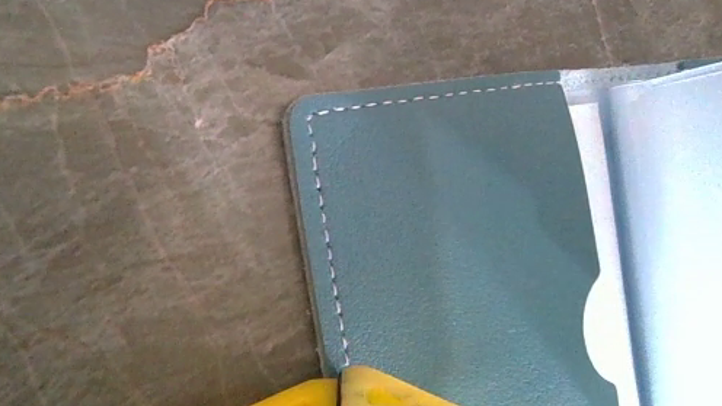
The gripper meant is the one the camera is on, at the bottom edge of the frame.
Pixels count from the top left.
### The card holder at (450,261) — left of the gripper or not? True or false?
false

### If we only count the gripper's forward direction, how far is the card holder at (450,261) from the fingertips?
1.8cm

